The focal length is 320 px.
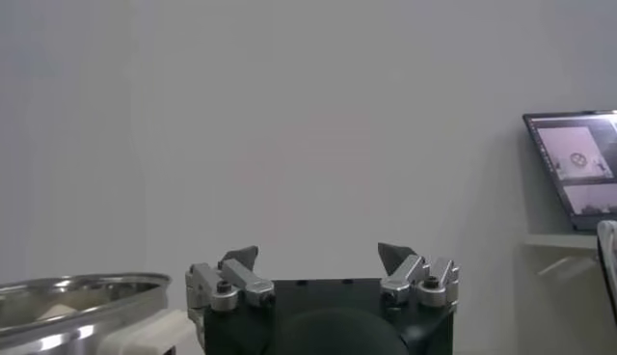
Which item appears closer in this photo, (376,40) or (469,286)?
(469,286)

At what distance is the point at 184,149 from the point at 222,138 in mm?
77

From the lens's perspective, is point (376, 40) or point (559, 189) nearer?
point (559, 189)

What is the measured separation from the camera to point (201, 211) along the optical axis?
0.621 metres

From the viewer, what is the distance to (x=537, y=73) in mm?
688

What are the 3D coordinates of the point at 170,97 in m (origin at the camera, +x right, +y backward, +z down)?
(-0.287, -0.647, -0.174)

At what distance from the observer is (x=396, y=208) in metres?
0.635

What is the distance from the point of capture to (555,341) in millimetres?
611

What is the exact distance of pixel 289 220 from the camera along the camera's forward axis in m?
0.624

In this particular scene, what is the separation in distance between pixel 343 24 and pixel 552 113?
0.475 metres

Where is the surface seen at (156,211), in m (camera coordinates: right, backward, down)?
(-0.300, -0.617, 0.056)

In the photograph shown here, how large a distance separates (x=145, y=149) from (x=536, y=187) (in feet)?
2.635

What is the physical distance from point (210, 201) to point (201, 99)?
0.209 meters

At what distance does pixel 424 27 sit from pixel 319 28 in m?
0.231

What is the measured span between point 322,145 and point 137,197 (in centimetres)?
37.9

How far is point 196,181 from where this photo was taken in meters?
0.628

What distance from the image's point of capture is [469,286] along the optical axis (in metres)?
0.619

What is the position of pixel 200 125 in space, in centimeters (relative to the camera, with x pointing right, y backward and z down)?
(-22.3, -64.2, -11.6)

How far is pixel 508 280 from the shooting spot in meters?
0.624

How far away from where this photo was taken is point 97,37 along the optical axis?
25.88 inches

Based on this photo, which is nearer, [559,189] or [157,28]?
[559,189]
